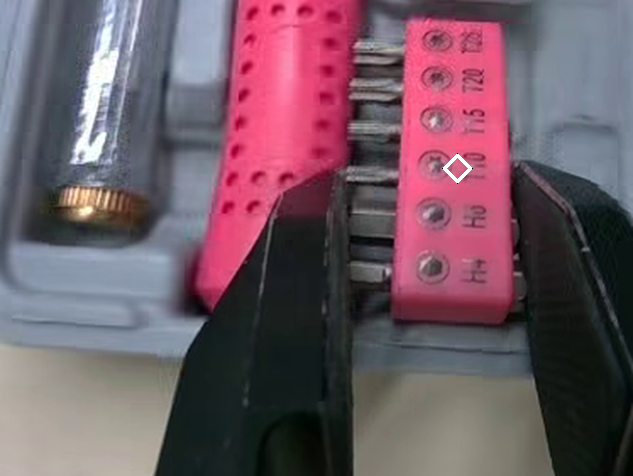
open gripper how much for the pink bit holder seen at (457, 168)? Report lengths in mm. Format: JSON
{"estimate_mm": 16}

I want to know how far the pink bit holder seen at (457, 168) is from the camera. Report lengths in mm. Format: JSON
{"estimate_mm": 97}

